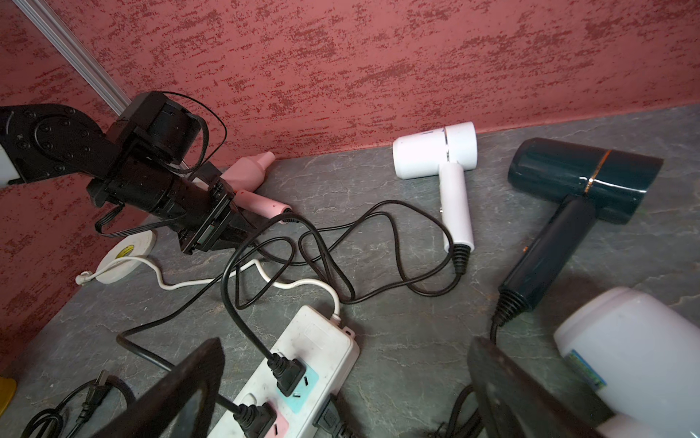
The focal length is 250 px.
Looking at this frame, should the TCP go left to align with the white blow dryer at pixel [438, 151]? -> no
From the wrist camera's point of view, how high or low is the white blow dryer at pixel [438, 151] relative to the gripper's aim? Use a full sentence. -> Aligning the fingers with the white blow dryer at pixel [438, 151], as seen in the wrist camera, takes a vertical move of 0.2 inches up.
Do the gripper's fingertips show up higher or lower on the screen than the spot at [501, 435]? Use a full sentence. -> The gripper's fingertips are higher in the picture.
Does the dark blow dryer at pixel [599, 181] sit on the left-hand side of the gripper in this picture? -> no
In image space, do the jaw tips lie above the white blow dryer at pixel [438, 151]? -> No.
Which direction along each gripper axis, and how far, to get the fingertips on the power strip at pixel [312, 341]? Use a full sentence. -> In the end effector's own frame, reaching the power strip at pixel [312, 341] takes a move of 1.5 inches to the left, 5.5 inches down and 4.5 inches forward.
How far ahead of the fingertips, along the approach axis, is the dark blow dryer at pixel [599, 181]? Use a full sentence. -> To be level with the dark blow dryer at pixel [599, 181], the gripper must still advance 7.0 inches.
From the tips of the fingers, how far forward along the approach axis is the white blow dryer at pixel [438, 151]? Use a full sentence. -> The fingertips would draw level with the white blow dryer at pixel [438, 151] after a forward move of 11.8 inches.
